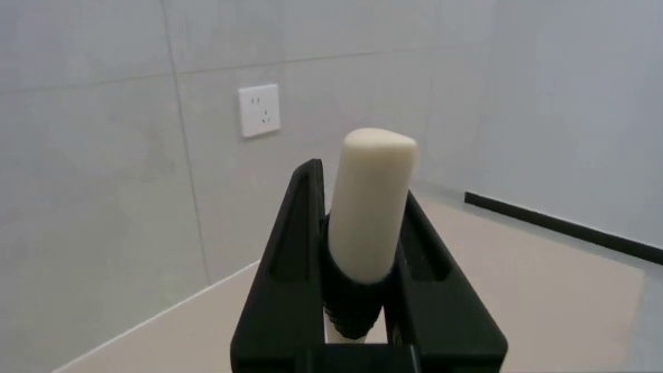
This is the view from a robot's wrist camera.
the spot at (488,109) camera depth: 1472 millimeters
depth of the spot at (205,230): 624 millimeters
depth to the spot at (64,71): 413 millimeters
camera depth of the spot at (443,45): 1102 millimeters
distance camera to the spot at (606,280): 757 millimeters
less depth (the spot at (654,185) vs the spot at (98,295)): the spot at (98,295)
